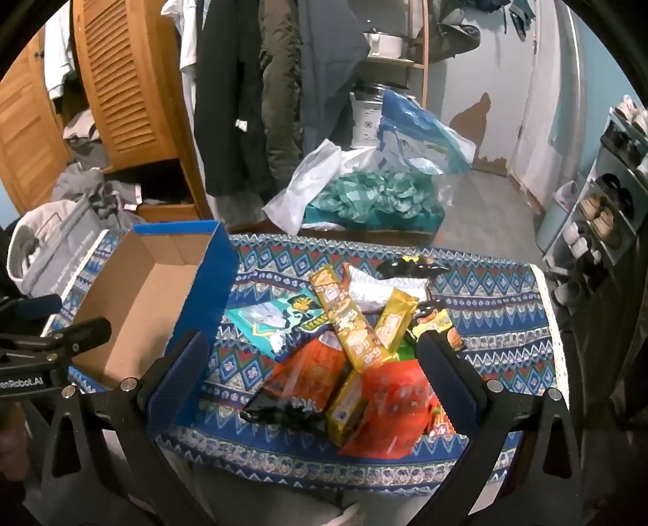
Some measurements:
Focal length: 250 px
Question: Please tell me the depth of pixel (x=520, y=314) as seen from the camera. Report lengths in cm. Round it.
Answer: Close to 33 cm.

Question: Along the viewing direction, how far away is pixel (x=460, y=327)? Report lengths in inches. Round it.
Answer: Somewhere near 14 in.

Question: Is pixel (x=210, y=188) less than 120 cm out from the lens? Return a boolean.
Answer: true

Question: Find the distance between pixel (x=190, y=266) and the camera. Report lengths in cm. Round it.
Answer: About 48 cm.

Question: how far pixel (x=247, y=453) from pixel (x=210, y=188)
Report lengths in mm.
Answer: The distance is about 655 mm.

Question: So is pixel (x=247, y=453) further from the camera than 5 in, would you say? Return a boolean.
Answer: true

